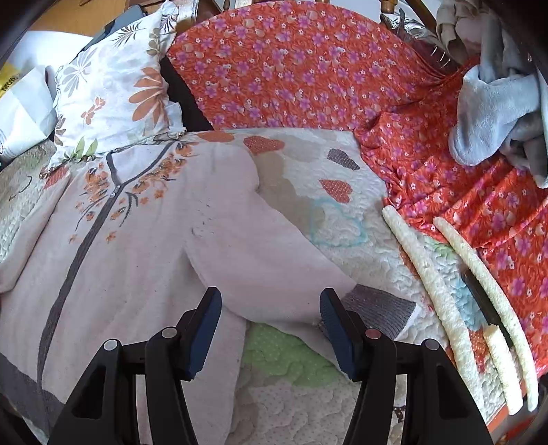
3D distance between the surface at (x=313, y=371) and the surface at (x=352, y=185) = 0.304 meters.
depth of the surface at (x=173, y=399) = 0.039 meters.
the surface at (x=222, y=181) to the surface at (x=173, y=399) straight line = 0.288 meters.
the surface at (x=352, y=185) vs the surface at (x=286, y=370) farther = The surface at (x=352, y=185).
